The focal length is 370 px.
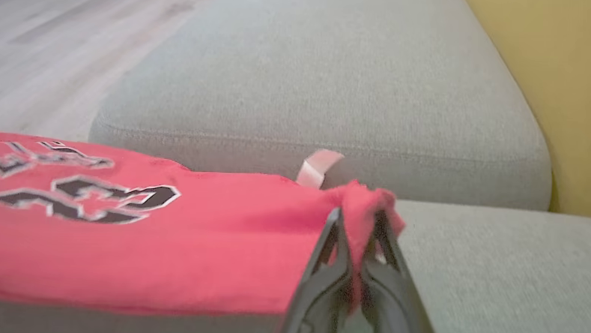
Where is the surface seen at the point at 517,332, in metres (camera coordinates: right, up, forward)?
(0.121, -0.091, 0.180)

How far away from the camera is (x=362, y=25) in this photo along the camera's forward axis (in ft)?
1.854

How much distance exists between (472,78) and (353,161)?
0.719 ft

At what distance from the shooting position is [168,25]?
1.629 metres

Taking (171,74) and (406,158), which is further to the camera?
(171,74)

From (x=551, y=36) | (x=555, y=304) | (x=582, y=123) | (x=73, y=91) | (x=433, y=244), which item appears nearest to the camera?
(x=555, y=304)

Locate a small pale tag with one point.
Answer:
[318, 166]

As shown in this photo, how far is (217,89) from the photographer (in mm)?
446

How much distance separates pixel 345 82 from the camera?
442mm

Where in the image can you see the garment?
[97,241]

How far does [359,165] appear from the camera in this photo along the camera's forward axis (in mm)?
386

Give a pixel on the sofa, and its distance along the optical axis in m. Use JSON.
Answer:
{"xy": [335, 53], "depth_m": 0.488}

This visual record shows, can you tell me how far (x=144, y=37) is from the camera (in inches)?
60.31

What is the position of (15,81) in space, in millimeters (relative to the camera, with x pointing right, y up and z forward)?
(-857, 260, 1266)

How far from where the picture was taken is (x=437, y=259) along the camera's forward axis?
8.95 inches

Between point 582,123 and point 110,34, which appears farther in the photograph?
point 110,34

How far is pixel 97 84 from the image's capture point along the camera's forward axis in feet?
4.055

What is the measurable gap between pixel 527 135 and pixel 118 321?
424 millimetres

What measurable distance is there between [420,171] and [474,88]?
0.518 feet

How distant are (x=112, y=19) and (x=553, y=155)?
69.78 inches
